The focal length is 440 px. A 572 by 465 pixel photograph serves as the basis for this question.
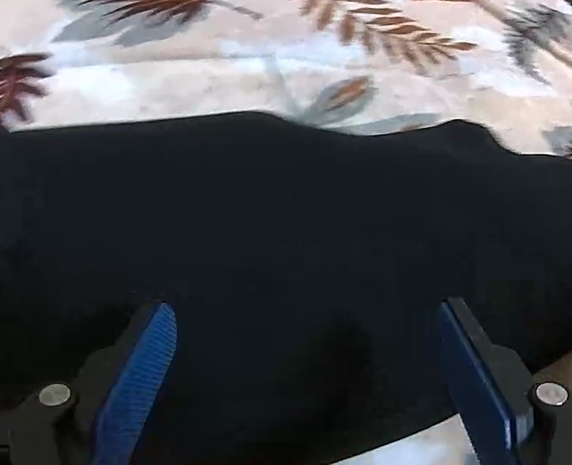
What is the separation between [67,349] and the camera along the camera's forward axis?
0.12m

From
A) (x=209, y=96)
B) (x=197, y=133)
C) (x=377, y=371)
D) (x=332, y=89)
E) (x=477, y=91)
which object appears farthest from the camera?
(x=477, y=91)

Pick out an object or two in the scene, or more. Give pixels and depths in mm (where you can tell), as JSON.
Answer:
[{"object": "black pants", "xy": [197, 249]}, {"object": "leaf-print blanket", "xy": [211, 33], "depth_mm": 276}]

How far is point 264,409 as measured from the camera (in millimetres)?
135

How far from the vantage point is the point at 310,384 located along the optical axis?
14.0cm

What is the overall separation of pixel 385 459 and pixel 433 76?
263 millimetres

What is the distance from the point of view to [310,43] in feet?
0.96

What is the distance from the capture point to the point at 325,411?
140mm

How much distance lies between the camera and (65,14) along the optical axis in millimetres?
259

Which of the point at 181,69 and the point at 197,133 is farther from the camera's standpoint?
the point at 181,69

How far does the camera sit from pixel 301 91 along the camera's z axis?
261 mm

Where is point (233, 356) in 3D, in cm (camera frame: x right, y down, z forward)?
(-1.7, 3.9, 13.7)

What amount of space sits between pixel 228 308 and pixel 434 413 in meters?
0.09

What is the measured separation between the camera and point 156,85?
23.8 centimetres

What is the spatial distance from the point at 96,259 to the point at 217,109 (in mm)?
130

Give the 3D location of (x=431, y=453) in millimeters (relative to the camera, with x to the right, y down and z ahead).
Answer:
(58, 91, 159)

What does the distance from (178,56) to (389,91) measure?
0.14 m

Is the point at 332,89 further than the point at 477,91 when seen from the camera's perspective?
No
